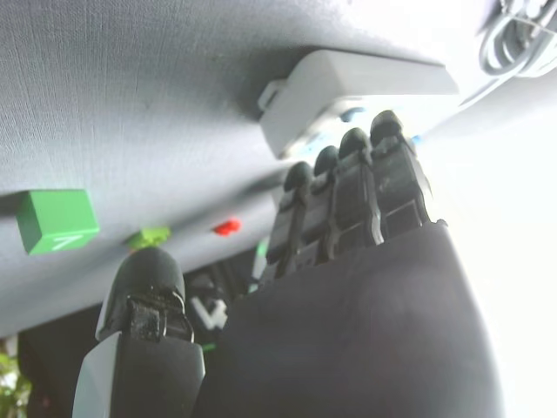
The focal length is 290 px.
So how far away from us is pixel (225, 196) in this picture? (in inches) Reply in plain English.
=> The camera is separated from pixel (225, 196) by 13.0 inches.
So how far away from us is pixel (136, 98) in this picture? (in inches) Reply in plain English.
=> The camera is separated from pixel (136, 98) by 5.3 inches.
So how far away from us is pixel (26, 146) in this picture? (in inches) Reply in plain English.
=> The camera is separated from pixel (26, 146) by 5.1 inches.
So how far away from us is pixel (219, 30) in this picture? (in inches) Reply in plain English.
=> The camera is separated from pixel (219, 30) by 4.8 inches.
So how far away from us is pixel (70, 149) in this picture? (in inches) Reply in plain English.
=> The camera is separated from pixel (70, 149) by 5.7 inches.
